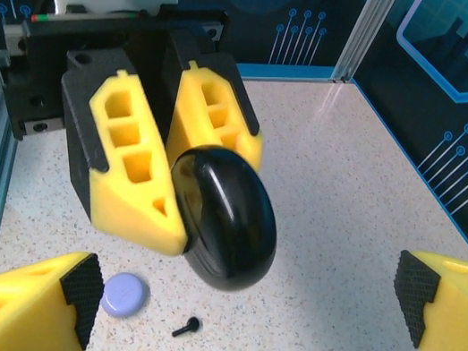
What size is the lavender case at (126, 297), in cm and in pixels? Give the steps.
True span: about 5.2 cm
Edge pixels: (108, 279), (139, 310)
Span in the image = sqrt((139 - 108)^2 + (310 - 279)^2) = 44 px
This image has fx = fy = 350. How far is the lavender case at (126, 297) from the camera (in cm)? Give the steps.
Depth = focal length * true span / span in the image = 350 * 5.2 / 44 = 41.4 cm
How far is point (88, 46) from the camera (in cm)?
13.5
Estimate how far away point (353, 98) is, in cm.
82.8
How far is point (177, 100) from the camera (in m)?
0.146
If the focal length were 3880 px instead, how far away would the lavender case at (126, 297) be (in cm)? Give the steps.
Depth = focal length * true span / span in the image = 3880 * 5.2 / 44 = 458.5 cm
